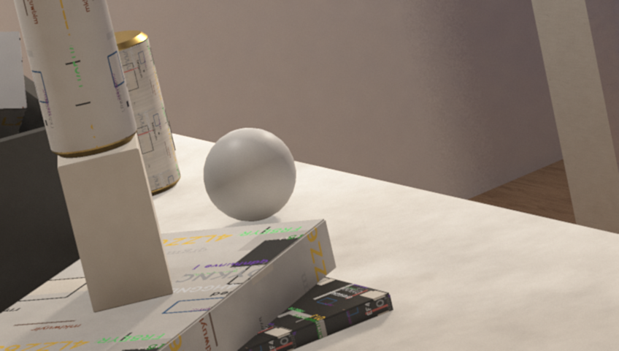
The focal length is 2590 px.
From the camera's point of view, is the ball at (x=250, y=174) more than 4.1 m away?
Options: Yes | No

No

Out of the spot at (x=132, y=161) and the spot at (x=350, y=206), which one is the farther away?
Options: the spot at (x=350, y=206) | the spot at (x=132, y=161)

the spot at (x=350, y=206)

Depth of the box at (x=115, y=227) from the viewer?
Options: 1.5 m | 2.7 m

1.5 m

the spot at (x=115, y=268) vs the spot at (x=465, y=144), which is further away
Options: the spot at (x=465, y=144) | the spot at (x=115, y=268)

the spot at (x=465, y=144)

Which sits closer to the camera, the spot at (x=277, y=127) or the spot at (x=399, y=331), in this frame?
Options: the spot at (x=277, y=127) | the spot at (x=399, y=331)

the spot at (x=399, y=331)

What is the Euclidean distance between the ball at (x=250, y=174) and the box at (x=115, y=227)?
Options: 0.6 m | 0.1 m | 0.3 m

0.3 m

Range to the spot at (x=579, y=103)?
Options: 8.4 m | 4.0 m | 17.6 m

4.0 m

